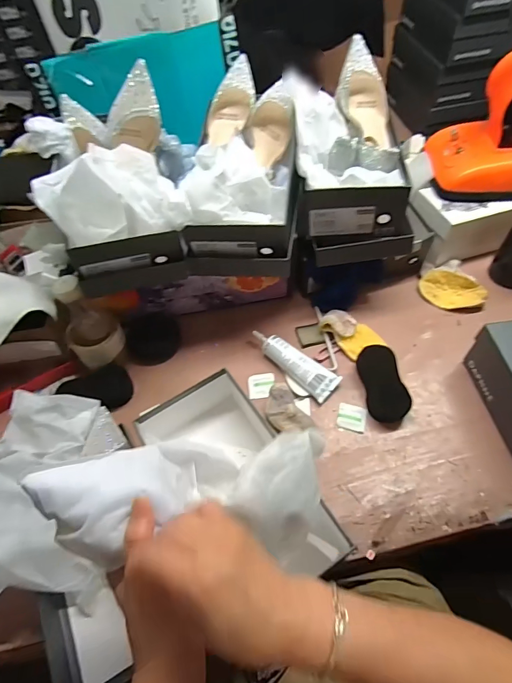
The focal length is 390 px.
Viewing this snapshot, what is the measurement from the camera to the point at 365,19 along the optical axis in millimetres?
1419

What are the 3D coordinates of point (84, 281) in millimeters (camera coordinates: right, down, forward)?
(-257, -90, 579)

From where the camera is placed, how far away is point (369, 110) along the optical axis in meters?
0.69

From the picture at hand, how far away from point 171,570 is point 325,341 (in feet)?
1.67

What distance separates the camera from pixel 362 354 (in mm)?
662

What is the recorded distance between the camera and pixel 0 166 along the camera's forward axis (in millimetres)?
816

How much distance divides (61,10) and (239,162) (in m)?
0.41

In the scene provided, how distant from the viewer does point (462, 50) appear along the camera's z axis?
862mm

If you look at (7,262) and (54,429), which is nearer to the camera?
(54,429)

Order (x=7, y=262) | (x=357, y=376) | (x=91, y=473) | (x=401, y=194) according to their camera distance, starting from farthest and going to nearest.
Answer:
(x=7, y=262) → (x=357, y=376) → (x=401, y=194) → (x=91, y=473)

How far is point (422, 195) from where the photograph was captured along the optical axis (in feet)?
2.50

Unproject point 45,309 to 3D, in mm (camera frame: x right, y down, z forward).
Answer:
(-334, -51, 614)

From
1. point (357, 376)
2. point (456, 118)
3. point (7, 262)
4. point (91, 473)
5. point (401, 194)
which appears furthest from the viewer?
point (456, 118)

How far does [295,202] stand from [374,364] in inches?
11.68

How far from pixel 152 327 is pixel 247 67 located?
498 mm

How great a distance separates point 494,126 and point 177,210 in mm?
597

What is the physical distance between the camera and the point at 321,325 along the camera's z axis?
0.70 metres

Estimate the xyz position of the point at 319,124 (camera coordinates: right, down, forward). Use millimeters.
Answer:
(100, -343, 610)

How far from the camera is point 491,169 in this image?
0.71m

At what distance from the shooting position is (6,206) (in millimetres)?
821

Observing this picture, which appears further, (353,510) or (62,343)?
(62,343)

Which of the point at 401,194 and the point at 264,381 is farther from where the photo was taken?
the point at 264,381

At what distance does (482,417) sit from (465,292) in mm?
248
